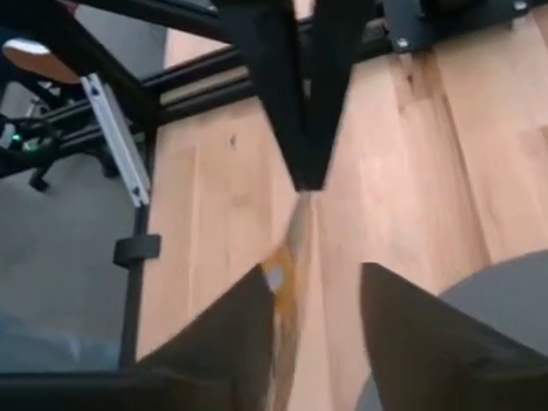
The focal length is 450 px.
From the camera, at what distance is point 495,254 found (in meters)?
0.342

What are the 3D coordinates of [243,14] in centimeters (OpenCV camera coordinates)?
(-0.7, -4.7, 10.8)

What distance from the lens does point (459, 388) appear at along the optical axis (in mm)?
60

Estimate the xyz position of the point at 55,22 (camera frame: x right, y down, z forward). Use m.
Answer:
(-0.205, -0.172, 0.417)

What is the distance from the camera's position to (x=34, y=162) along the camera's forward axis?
636 millimetres

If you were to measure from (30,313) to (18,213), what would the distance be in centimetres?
50.8

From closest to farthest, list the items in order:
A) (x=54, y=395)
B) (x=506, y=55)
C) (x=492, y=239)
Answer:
1. (x=54, y=395)
2. (x=492, y=239)
3. (x=506, y=55)

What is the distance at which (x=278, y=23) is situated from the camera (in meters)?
0.109

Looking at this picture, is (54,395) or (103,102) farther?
(103,102)

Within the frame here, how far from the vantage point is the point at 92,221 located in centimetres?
173.1

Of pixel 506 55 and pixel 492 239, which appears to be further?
pixel 506 55

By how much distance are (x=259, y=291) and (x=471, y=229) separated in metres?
0.316

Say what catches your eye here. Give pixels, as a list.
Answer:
- sachet (282, 315)

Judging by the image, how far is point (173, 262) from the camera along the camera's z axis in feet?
1.532

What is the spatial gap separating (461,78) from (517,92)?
0.052 meters

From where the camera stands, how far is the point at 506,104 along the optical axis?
389 mm

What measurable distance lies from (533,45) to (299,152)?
15.07 inches

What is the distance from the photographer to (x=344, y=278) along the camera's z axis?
383mm
